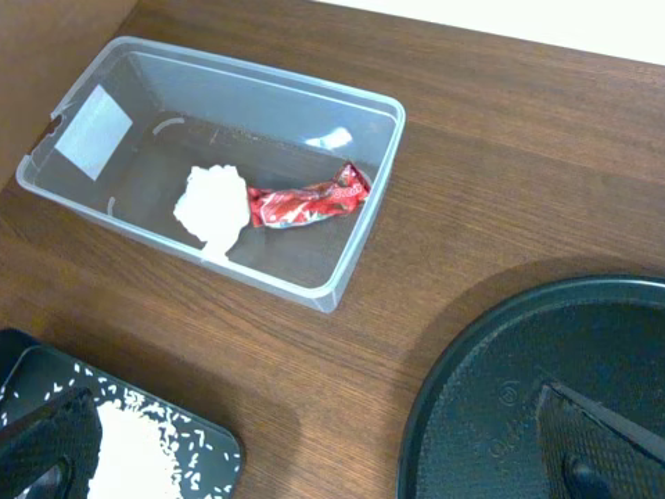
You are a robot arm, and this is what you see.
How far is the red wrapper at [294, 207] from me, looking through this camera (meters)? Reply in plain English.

In this image, the depth of the red wrapper at [294, 207] is roughly 0.432 meters.

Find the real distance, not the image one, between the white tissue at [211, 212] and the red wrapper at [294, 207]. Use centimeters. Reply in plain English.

The estimated distance from the red wrapper at [294, 207] to the white tissue at [211, 212] is 8.4 centimeters.

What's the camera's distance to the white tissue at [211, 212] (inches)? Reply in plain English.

Measured from the camera, the white tissue at [211, 212] is 17.5 inches away.

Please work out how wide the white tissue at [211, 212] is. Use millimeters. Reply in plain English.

The white tissue at [211, 212] measures 75 millimeters across.

